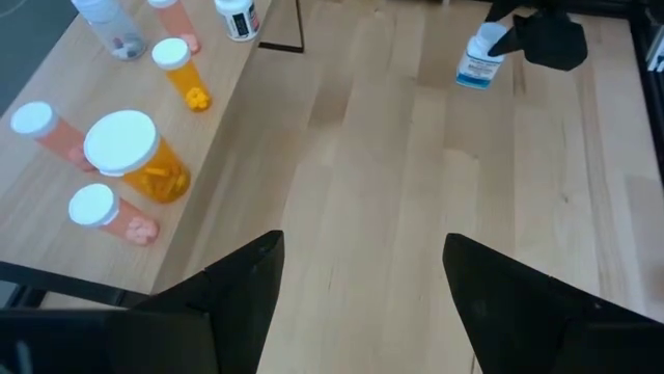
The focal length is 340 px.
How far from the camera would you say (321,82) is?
0.507 metres

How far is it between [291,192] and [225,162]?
10.2 cm

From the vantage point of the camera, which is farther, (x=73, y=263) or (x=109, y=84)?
(x=109, y=84)

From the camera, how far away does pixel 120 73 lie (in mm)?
323

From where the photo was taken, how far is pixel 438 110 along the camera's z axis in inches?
18.99

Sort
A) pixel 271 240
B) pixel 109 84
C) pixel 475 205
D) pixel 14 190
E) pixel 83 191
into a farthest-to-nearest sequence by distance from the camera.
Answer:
pixel 475 205 → pixel 109 84 → pixel 14 190 → pixel 83 191 → pixel 271 240

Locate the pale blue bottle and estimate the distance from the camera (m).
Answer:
(480, 63), 0.436 m

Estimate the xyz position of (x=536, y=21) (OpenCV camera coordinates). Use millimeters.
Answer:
(222, -186, 365)

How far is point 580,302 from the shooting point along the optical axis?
0.201ft

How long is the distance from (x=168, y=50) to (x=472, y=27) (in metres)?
0.488

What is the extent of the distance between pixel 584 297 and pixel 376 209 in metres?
0.360

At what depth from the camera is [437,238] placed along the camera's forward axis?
1.335 feet

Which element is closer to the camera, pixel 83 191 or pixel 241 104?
pixel 83 191

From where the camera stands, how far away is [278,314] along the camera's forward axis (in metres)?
0.376

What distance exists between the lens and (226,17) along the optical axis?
316mm

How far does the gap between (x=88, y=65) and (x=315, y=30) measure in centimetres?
33.9

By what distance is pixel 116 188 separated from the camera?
0.279m

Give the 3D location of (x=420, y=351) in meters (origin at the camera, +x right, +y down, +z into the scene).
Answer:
(0.093, 0.173, 0.360)
